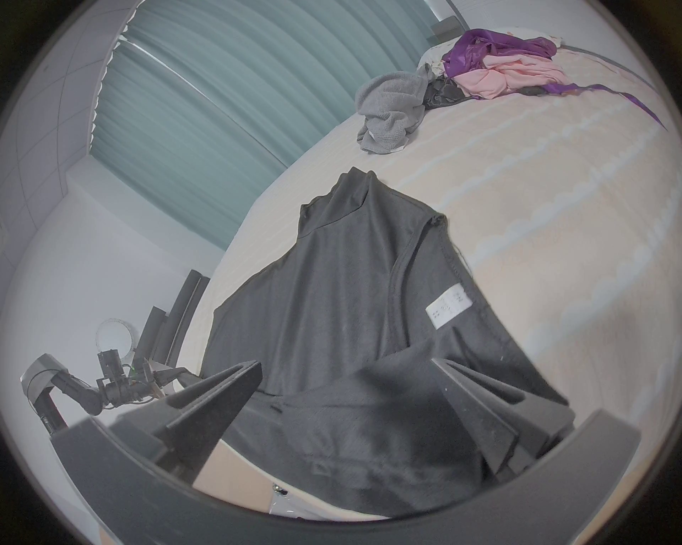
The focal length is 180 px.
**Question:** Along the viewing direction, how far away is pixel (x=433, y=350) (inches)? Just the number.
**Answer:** 4.4

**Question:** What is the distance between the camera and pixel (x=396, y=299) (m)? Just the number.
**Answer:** 0.150

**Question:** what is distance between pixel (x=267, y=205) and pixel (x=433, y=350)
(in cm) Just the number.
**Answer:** 91.3

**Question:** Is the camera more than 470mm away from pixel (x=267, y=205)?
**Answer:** Yes

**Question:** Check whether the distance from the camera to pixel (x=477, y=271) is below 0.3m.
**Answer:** Yes

